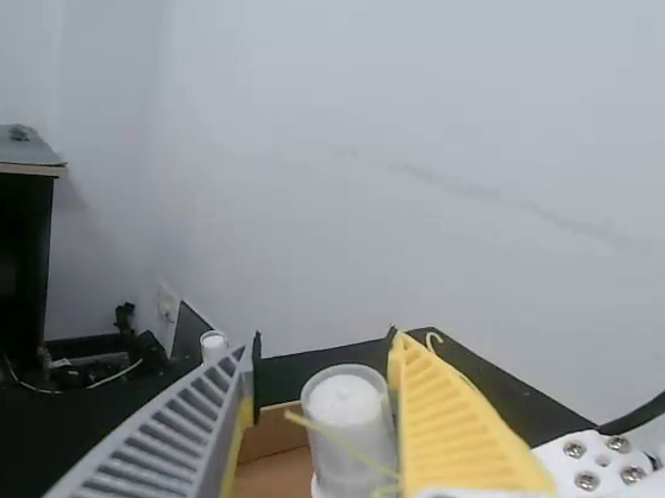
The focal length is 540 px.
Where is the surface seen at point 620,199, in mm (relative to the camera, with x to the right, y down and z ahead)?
(348, -60, 668)

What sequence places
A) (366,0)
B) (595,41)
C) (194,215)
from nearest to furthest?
(595,41) → (366,0) → (194,215)

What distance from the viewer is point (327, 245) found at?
3.422 ft

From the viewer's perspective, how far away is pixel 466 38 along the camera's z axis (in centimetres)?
78.6

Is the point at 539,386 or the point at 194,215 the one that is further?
the point at 194,215

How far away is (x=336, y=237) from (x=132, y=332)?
101.5cm

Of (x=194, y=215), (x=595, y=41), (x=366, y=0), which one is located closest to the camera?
(x=595, y=41)

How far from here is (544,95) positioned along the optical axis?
0.718 metres

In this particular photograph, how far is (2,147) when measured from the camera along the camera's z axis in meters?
1.517

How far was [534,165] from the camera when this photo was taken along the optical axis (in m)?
0.740

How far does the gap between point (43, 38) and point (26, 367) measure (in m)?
0.969

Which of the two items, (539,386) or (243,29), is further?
(243,29)

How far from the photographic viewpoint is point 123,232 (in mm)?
1667

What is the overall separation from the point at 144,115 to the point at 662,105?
129.4 centimetres

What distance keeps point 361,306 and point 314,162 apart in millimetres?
293

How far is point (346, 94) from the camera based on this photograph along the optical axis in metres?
0.970

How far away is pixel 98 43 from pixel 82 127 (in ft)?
0.787

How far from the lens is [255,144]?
1.178 meters

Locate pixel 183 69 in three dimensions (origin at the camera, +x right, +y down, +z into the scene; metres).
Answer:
(-0.374, -0.452, 1.352)

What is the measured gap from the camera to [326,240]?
104.5cm

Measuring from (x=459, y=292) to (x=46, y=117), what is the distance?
4.522 feet

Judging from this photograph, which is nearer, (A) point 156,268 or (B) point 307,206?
(B) point 307,206

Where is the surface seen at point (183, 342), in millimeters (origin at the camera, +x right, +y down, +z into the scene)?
(-413, 261, 1486)
